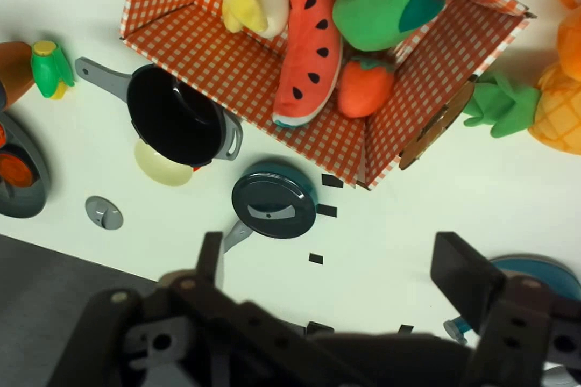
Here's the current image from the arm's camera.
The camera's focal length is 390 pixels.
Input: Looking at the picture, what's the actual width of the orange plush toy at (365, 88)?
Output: It measures about 0.048 m.
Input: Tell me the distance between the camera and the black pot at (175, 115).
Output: Approximately 0.472 m.
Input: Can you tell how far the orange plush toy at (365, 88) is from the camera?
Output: About 0.359 m.
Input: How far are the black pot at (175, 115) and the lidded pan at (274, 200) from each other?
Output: About 0.161 m.
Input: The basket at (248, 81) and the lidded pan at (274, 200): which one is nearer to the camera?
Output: Should be the basket.
